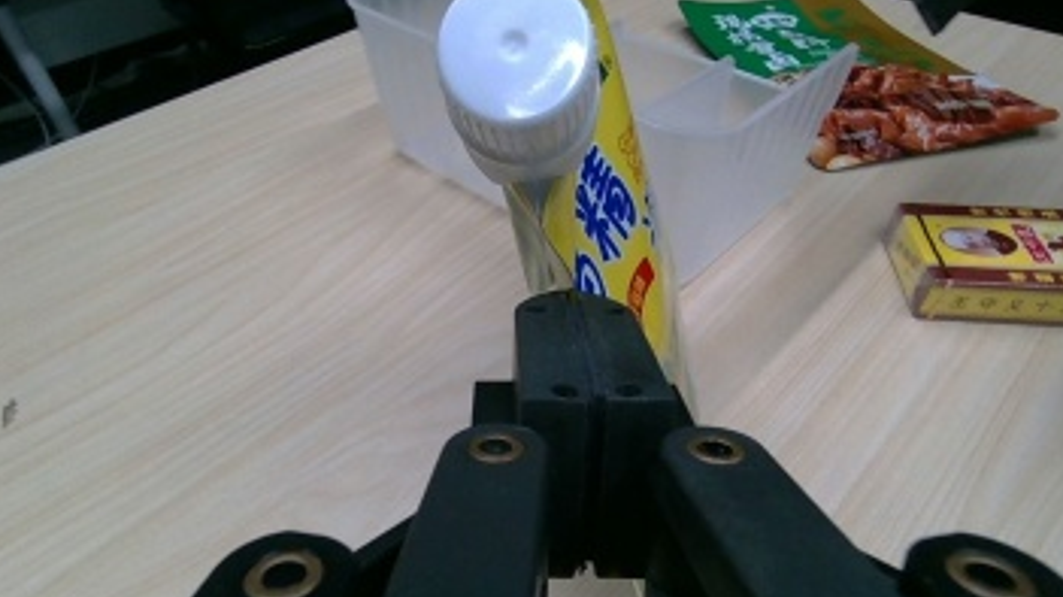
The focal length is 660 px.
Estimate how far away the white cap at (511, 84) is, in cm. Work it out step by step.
Actual size ≈ 2.4 cm
Endpoints: (443, 84), (598, 84)
Size in the image = 598 - 443 = 155 px
Distance = focal length · actual size / size in the image = 660 · 2.4 / 155 = 10.2 cm
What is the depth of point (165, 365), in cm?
29.4
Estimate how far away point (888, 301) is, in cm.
30.9
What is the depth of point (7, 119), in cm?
172.4
